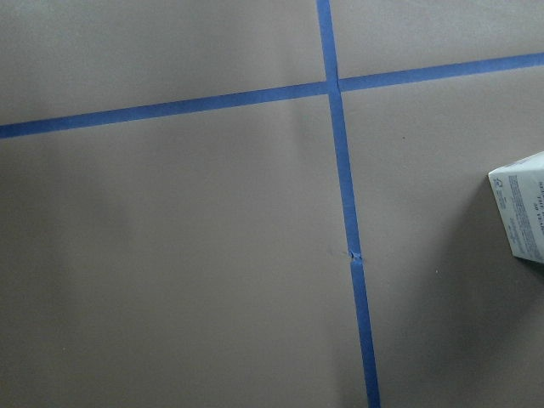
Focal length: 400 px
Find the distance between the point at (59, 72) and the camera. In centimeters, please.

around 29.9 cm

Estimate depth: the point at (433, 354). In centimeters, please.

around 31.3 cm

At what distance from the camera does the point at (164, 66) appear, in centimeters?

around 30.0 cm

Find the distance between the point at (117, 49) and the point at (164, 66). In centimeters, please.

around 3.7 cm

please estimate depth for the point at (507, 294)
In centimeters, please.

around 31.1 cm

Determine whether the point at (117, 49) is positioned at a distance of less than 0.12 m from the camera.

nope

